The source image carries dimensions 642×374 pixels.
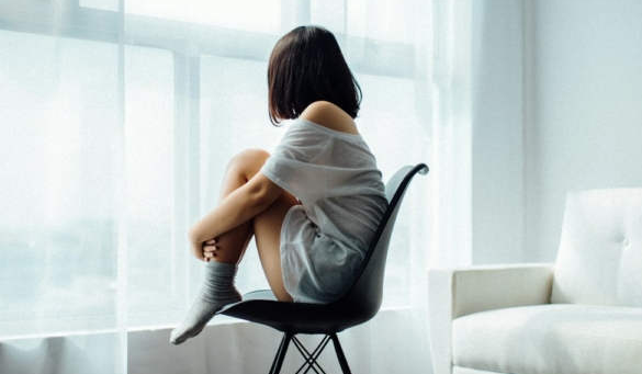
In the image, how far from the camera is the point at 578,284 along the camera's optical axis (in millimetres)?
2843

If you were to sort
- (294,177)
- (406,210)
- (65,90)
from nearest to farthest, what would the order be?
(294,177)
(65,90)
(406,210)

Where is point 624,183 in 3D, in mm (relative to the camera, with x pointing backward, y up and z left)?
(-3193, 13, -1189)

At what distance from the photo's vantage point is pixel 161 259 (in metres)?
2.43

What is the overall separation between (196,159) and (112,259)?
0.44 metres

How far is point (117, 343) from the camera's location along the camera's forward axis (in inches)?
88.2

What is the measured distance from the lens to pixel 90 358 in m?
2.21

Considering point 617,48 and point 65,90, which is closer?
point 65,90

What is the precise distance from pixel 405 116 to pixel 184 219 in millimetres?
995

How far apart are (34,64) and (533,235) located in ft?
7.32

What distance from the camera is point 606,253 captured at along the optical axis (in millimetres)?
2814

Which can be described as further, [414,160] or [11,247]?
[414,160]

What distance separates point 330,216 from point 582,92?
187 centimetres

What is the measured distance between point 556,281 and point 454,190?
545 mm

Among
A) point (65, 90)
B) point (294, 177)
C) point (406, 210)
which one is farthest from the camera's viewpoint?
point (406, 210)

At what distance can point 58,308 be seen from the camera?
7.15ft

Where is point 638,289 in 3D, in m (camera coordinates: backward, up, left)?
(-2.69, -0.34, -1.05)

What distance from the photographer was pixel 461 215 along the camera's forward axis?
3.26m

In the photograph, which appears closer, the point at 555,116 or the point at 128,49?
the point at 128,49

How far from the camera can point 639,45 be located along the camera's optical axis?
125 inches

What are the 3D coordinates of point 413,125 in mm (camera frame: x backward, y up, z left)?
(-3048, 230, -344)

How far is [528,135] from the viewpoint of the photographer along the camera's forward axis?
11.7ft

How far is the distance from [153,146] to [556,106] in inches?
73.2
